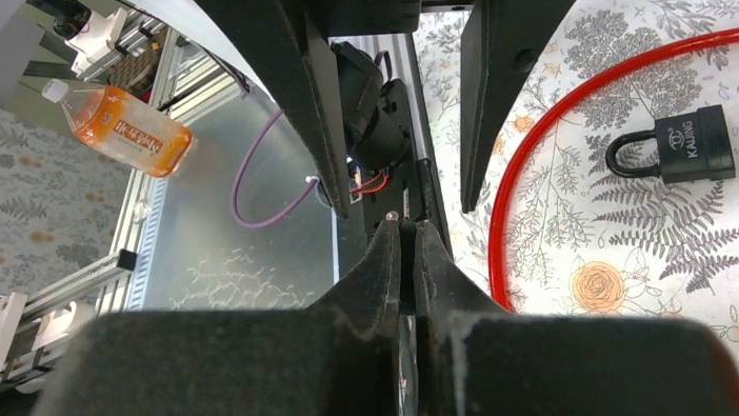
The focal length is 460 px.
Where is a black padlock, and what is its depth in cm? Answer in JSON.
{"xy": [688, 143], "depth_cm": 34.2}
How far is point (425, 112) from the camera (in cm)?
53.4
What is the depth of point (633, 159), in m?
0.384
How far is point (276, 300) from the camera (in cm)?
51.3
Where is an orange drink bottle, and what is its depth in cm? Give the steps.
Position in the image: (131, 132)
Edge pixels: (100, 151), (129, 94)
Size in pixels = sqrt((129 - 100)^2 + (151 - 94)^2) = 64 px
Physical size ≈ 9.5 cm
Depth = focal length * physical size / size in pixels = 460 * 9.5 / 64 = 68.3 cm
